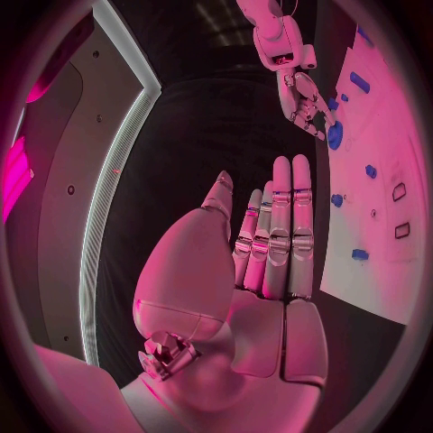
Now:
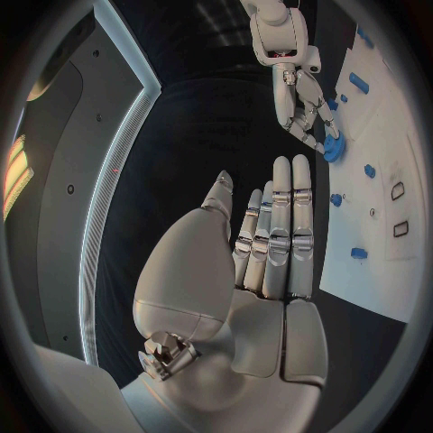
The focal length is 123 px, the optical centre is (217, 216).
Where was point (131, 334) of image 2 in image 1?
[131, 334]
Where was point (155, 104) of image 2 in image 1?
[155, 104]
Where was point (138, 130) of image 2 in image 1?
[138, 130]
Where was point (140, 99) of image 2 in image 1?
[140, 100]
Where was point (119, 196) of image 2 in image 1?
[119, 196]
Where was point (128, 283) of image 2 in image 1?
[129, 284]
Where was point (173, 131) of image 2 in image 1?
[173, 131]
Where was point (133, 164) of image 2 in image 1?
[133, 165]
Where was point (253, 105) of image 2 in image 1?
[253, 104]
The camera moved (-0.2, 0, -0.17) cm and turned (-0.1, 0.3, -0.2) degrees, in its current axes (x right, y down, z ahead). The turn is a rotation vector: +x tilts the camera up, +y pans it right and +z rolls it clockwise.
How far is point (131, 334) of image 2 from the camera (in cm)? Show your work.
In image 1: (131, 334)
Lens distortion: too large to triangulate
Depth by eye: about 61.9 cm
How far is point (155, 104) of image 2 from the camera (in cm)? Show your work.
In image 1: (155, 104)
Lens distortion: too large to triangulate
Depth by eye: about 109.2 cm
